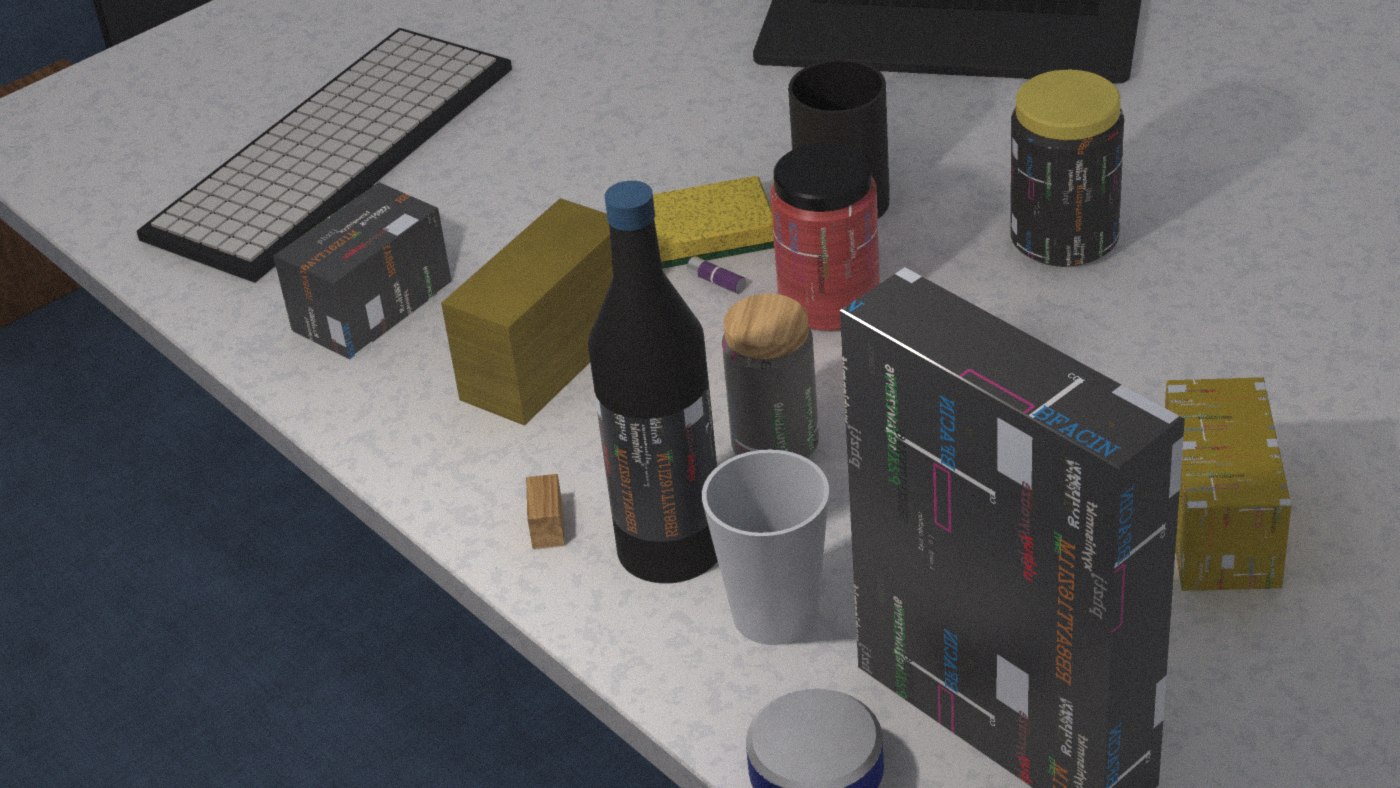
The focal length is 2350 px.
- distance from camera to the block @ [545, 511]: 1.6m.
- 3D dist pixel [1001, 541] to the jar @ [825, 229]: 0.5m.
- pixel [2, 188] observed depth: 2.1m.
- the block @ [545, 511] to the can @ [815, 742] dist: 0.3m.
- the can @ [815, 742] depth value: 1.5m.
